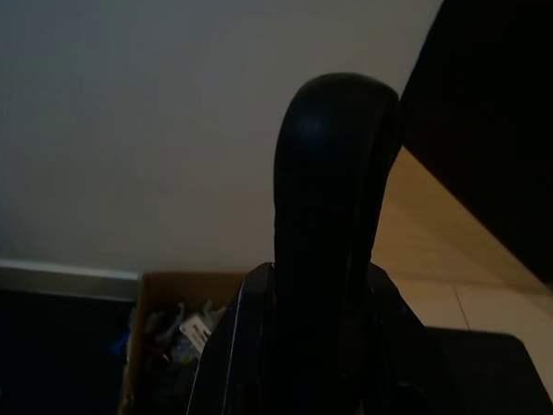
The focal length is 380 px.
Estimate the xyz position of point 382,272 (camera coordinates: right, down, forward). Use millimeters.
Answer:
(24, 14, 85)

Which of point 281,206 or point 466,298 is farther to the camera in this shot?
point 466,298

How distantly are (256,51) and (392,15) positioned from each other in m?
0.162

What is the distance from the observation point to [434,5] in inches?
16.62

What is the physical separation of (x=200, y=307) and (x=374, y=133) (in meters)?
0.735

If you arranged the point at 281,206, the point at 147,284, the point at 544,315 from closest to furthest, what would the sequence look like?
1. the point at 281,206
2. the point at 147,284
3. the point at 544,315

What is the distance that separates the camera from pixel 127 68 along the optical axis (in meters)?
0.462

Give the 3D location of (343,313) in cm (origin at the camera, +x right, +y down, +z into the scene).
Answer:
(1.2, 1.9, 6.9)

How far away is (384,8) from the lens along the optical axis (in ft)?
1.389

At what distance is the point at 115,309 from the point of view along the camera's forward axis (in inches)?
31.43

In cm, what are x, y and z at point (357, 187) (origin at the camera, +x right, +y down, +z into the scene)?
(1.3, -0.3, 6.1)

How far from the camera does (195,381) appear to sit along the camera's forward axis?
63 millimetres

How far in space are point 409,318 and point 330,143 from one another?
3.7 centimetres

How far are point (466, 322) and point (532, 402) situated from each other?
19.6 cm

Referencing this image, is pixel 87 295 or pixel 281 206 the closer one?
pixel 281 206

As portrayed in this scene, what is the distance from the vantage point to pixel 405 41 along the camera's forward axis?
0.449m

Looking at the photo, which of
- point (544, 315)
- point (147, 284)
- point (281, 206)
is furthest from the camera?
point (544, 315)

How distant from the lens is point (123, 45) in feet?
1.456

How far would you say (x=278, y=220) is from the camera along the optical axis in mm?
66

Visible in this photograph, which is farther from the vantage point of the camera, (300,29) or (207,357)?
(300,29)

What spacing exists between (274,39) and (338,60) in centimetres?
8.2

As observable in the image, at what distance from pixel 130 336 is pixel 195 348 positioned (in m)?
0.110

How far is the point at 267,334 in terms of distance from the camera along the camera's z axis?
2.74 inches
